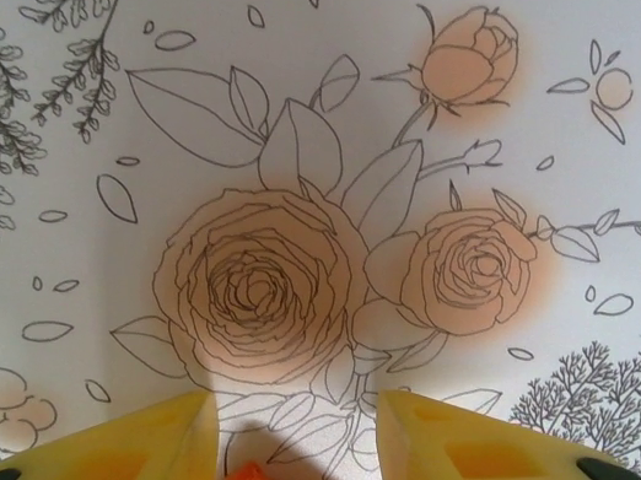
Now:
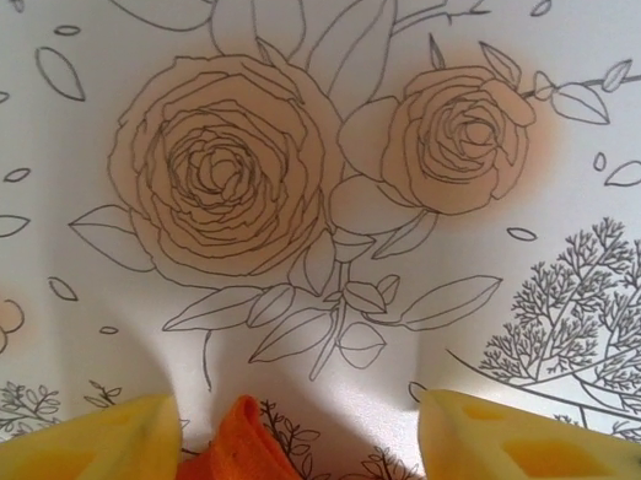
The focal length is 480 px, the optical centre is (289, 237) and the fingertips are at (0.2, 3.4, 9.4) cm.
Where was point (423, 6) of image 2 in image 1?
[445, 157]
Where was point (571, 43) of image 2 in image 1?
[569, 193]
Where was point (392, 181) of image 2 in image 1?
[409, 304]
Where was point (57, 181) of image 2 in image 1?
[103, 292]
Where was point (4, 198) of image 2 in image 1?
[51, 306]
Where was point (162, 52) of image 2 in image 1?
[213, 184]
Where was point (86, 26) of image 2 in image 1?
[145, 158]
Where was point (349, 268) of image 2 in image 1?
[366, 380]
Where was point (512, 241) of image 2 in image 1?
[512, 359]
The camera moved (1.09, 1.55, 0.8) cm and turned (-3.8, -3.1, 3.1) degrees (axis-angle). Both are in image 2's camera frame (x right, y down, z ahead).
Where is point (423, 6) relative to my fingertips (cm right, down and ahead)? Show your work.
In image 1: (445, 157)
Lens distortion: small
Corrected for the turn = (445, 157) rotated by (3.8, 3.1, -3.1) degrees = (471, 113)
Parallax in y = 113 - 6 = 107 px
Pixels from centre = 113 - 237 = -124 px
Depth = (focal length · move down - pixels from centre · move ahead) / parallax = (480 · 1.55 - (-124) · 0.8) / 107 = (744 - (-99.2)) / 107 = 843.2 / 107 = 7.9 cm
Right of the camera = (x - centre x) · depth / focal length = (423 - 289) · 7.9 / 480 = 2.2 cm
Down from the camera = (y - centre y) · depth / focal length = (6 - 237) · 7.9 / 480 = -3.8 cm
From the fingertips = (right, down, depth) - fingertips = (2.2, -3.8, 7.9) - (0.2, 3.4, 9.4) = (2.0, -7.2, -1.5) cm
Would the fingertips close on that exact spot? no
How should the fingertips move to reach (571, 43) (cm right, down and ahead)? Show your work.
In image 1: (569, 193)
Lens distortion: small
Corrected for the turn = (569, 193) rotated by (3.8, 3.1, -3.1) degrees = (604, 142)
Parallax in y = 142 - 43 = 99 px
Pixels from centre = 142 - 237 = -95 px
Depth = (focal length · move down - pixels from centre · move ahead) / parallax = (480 · 1.55 - (-95) · 0.8) / 99 = (744 - (-76)) / 99 = 820 / 99 = 8.3 cm
Right of the camera = (x - centre x) · depth / focal length = (571 - 289) · 8.3 / 480 = 4.9 cm
Down from the camera = (y - centre y) · depth / focal length = (43 - 237) · 8.3 / 480 = -3.4 cm
From the fingertips = (right, down, depth) - fingertips = (4.9, -3.4, 8.3) - (0.2, 3.4, 9.4) = (4.7, -6.8, -1.1) cm
Would the fingertips close on that exact spot? no
